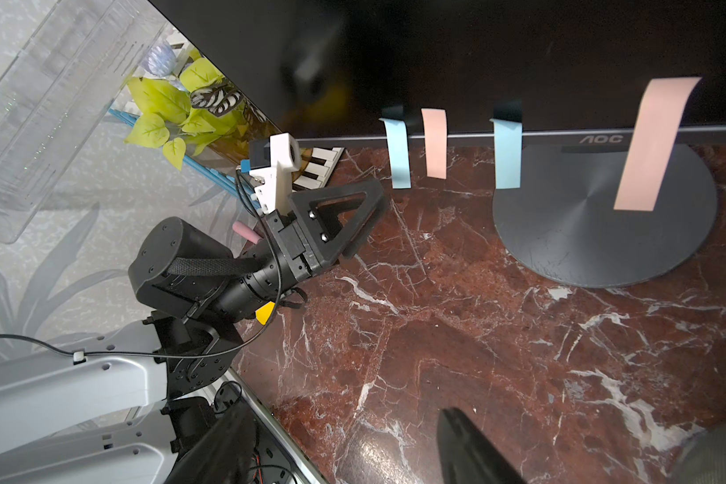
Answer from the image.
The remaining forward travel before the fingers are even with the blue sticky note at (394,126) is 23.3 centimeters.
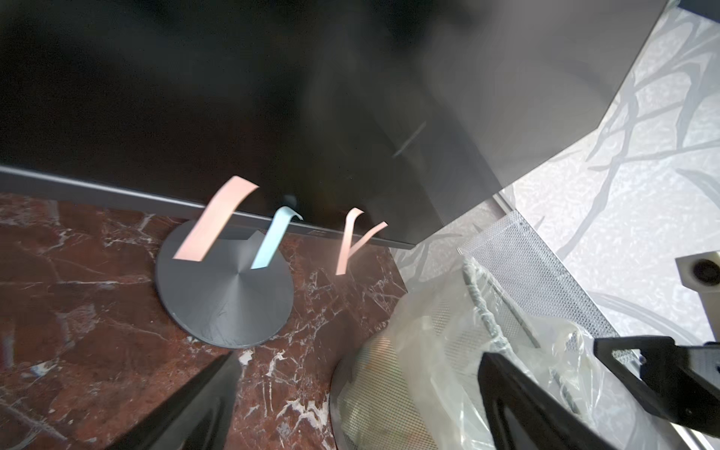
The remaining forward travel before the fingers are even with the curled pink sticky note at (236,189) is 10.8 centimeters.
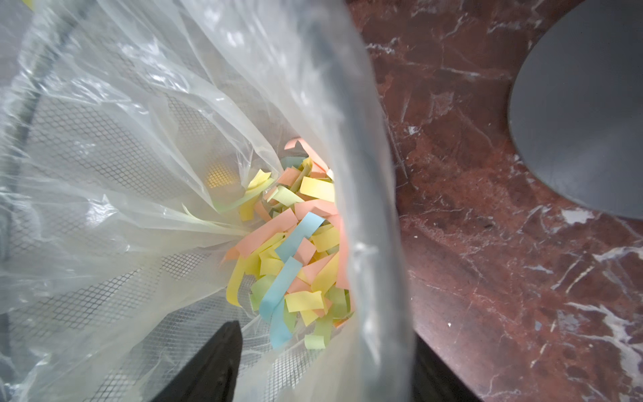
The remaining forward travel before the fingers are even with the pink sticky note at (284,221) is 16.1 centimeters.
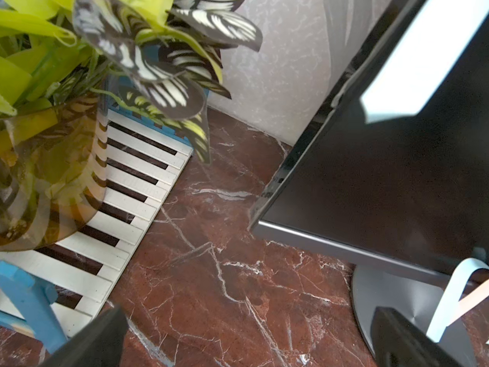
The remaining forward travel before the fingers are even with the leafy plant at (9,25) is 6.2 centimeters.
